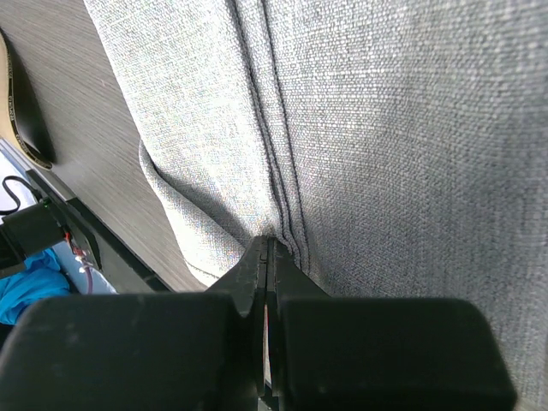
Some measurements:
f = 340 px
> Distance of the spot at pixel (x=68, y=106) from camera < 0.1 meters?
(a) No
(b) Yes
a
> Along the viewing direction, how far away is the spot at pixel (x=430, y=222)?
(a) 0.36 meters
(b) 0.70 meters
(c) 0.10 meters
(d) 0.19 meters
c
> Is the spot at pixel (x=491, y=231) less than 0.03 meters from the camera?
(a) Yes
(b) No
b
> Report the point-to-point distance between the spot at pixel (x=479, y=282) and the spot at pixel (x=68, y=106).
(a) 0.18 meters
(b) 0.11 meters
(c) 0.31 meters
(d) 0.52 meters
c
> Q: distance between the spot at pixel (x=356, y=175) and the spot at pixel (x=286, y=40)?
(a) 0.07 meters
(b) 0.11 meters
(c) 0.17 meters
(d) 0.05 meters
d
